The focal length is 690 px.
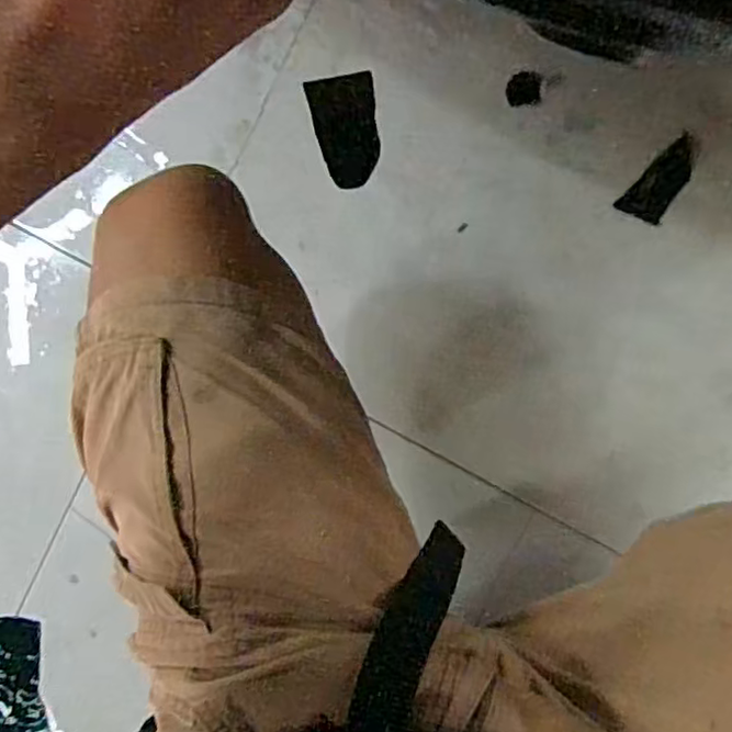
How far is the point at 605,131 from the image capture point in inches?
26.44

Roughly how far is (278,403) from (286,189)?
14.08 inches

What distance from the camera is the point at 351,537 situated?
41.2 cm

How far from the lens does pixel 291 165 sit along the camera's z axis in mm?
701

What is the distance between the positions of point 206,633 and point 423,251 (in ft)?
1.425

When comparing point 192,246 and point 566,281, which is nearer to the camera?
point 192,246

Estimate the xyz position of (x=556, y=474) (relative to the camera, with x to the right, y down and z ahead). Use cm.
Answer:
(19.0, 10.9, 68.8)

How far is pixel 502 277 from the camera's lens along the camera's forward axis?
682mm

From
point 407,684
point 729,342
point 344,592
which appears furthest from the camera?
point 729,342

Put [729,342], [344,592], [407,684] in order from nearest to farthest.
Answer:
[407,684]
[344,592]
[729,342]

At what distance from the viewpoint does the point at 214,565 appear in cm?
37.8

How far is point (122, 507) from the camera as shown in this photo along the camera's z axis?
400 millimetres

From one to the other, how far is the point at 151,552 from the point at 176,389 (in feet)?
0.306

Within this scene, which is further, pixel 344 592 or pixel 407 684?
pixel 344 592

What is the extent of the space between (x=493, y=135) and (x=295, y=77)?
203 millimetres

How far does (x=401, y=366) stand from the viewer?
2.209 ft

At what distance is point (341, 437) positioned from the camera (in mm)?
424

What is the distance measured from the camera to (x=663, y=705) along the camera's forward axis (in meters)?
0.371

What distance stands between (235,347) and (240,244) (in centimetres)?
7.0

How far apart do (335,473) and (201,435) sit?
8.3 cm

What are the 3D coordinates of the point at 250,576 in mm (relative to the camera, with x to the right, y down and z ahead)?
(-66, 120, 384)

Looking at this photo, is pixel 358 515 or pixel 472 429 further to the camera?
pixel 472 429

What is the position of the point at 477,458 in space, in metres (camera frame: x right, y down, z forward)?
(0.112, 0.093, 0.692)
